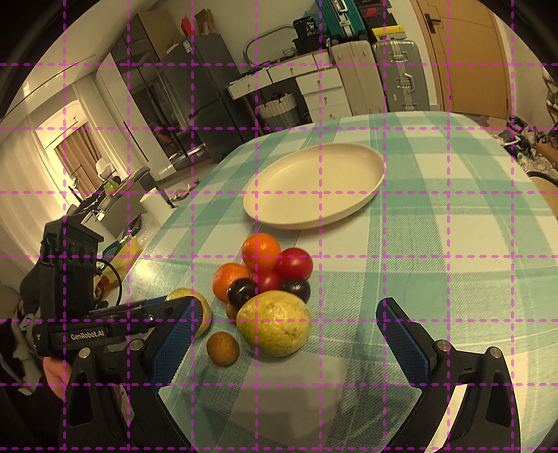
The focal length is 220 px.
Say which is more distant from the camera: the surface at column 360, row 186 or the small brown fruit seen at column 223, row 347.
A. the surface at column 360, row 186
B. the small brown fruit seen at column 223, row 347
A

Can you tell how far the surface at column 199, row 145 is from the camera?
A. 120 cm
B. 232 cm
B

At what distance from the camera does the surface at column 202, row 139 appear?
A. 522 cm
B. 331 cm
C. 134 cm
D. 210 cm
D

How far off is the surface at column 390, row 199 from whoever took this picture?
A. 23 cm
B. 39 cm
A

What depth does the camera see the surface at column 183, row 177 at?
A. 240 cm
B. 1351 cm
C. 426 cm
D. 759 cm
A

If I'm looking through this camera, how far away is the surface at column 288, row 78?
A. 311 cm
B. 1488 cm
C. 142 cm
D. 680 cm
C

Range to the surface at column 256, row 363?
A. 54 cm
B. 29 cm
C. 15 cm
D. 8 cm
C

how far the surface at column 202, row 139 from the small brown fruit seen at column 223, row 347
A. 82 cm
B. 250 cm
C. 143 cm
B

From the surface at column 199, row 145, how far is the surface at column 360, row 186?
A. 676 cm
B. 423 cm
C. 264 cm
C

